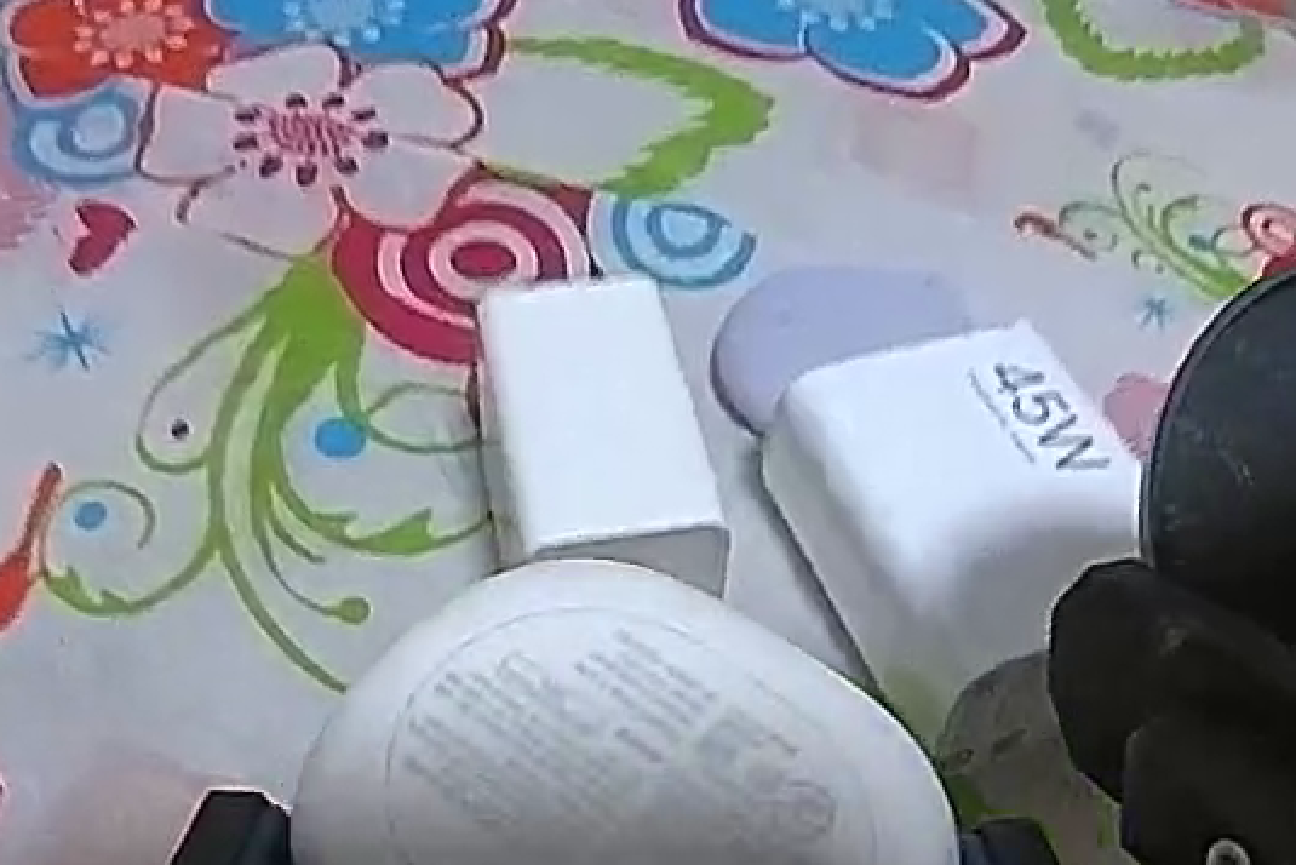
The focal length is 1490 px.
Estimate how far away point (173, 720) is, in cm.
19.8
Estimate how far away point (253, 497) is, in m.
0.23
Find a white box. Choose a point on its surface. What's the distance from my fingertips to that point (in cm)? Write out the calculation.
Where the fingertips would meet: at (605, 837), depth ≈ 13.1 cm
White box: at (599, 466), depth ≈ 18.6 cm
Forward = object depth − fingertip depth = 18.6 − 13.1 = 5.5 cm
Right of the fingertips ≈ -0.1 cm
Down from the fingertips ≈ -3.3 cm
Straight-line distance = √(forward² + right² + down²) = √(5.5² + (-0.1)² + (-3.3)²) = 6.4 cm
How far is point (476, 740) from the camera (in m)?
0.11
